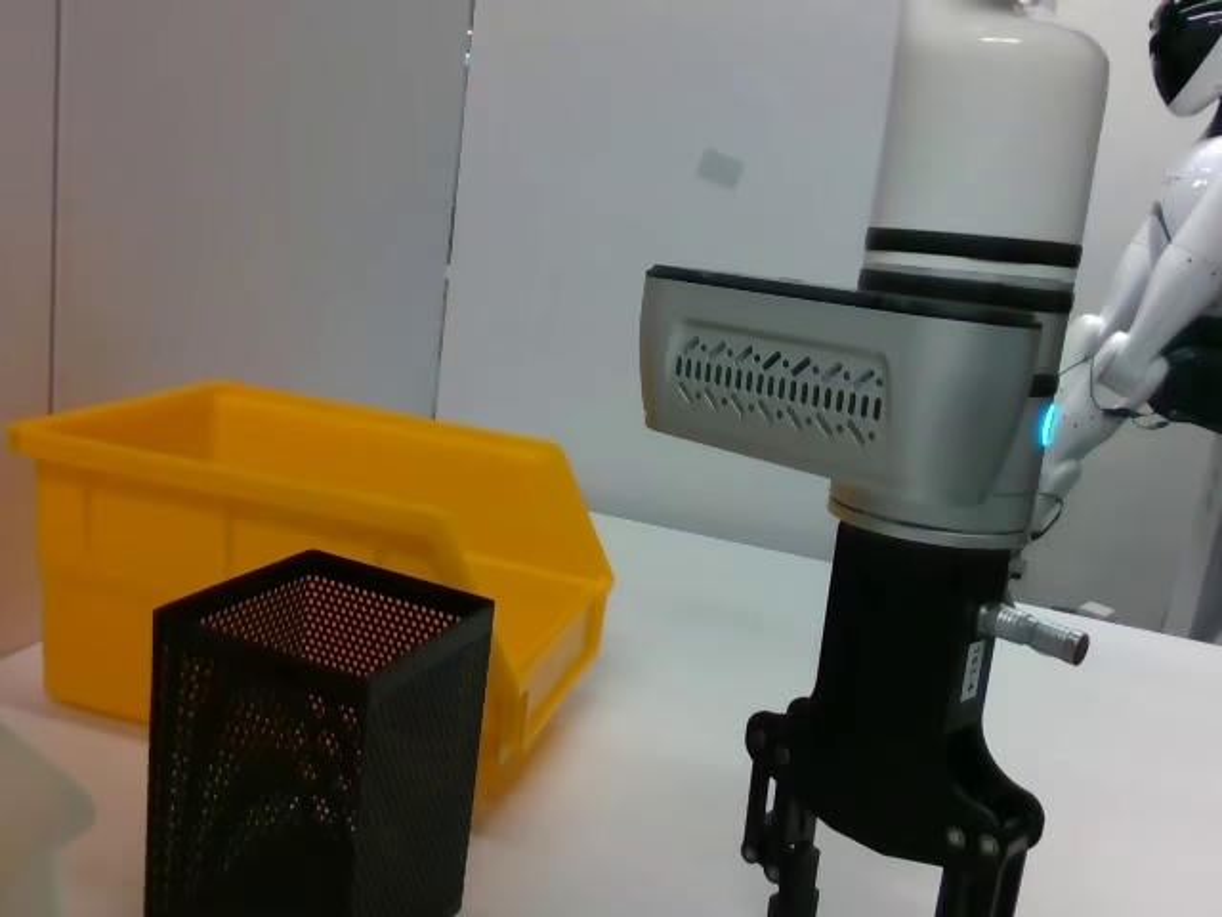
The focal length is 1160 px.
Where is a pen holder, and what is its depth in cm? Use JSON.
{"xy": [319, 679], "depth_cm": 30.9}
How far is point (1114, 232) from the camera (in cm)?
237.3
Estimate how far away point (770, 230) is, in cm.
83.6
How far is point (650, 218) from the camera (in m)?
0.857
